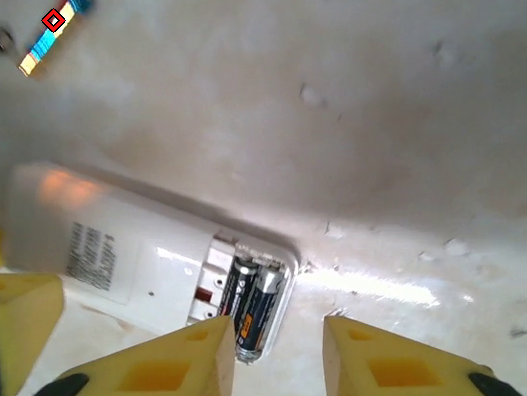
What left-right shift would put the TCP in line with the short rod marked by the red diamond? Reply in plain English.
The lateral offset of the short rod marked by the red diamond from the gripper fingertips is 89 mm left.
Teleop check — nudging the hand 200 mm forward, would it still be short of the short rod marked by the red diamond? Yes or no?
no
